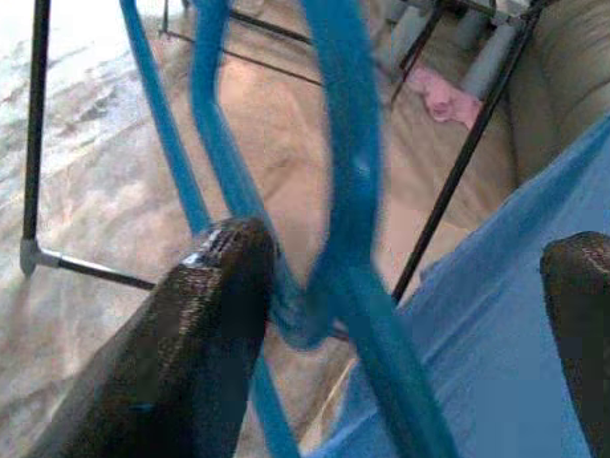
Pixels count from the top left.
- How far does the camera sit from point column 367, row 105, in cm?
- 8.3 centimeters or so.
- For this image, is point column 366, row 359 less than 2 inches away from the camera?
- No
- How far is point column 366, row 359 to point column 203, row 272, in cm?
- approx 2.9 centimeters
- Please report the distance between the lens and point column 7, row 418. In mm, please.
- Close to 725 millimeters.
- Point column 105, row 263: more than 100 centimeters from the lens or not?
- No
